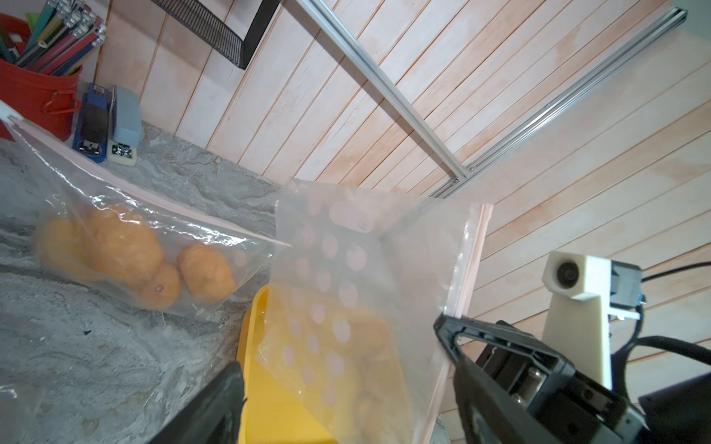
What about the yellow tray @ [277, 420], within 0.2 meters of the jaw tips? No.
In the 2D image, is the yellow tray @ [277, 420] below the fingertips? Yes.
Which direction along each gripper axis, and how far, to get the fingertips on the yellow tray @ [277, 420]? 0.107 meters left, 0.322 meters down and 0.148 meters forward.
